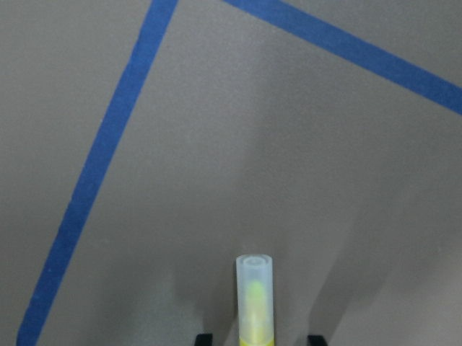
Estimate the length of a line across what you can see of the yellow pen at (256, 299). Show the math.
Actual span ≈ 1.6 cm
Edges: (237, 300), (273, 299)
Span in the image = sqrt((273 - 237)^2 + (300 - 299)^2) = 36 px
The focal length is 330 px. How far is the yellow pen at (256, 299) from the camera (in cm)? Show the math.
Distance from the camera = focal length * actual span / span in the image = 330 * 1.6 / 36 = 14.7 cm
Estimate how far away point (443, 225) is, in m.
0.152
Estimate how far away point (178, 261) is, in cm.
15.4
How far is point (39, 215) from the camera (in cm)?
15.2
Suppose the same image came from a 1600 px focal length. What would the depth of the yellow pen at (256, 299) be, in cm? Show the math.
Distance from the camera = focal length * actual span / span in the image = 1600 * 1.6 / 36 = 71.1 cm
